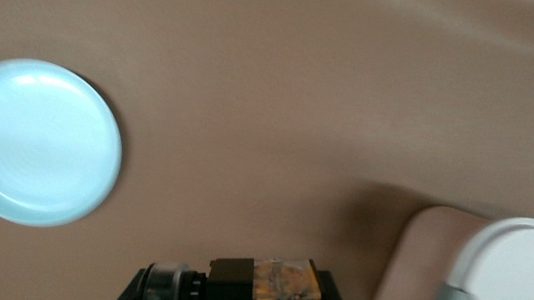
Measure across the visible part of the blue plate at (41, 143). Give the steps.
Actual size ≈ 18.7 cm
Edge pixels: (39, 61), (39, 225)
Size in pixels = 225 - 61 = 164 px
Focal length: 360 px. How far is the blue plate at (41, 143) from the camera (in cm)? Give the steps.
Depth = focal length · actual size / size in pixels = 360 · 18.7 / 164 = 41.0 cm
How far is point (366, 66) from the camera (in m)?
0.445
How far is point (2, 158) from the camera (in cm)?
40.9
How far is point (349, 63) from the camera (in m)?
0.442
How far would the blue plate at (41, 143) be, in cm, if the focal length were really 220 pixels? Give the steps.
Depth = focal length · actual size / size in pixels = 220 · 18.7 / 164 = 25.1 cm
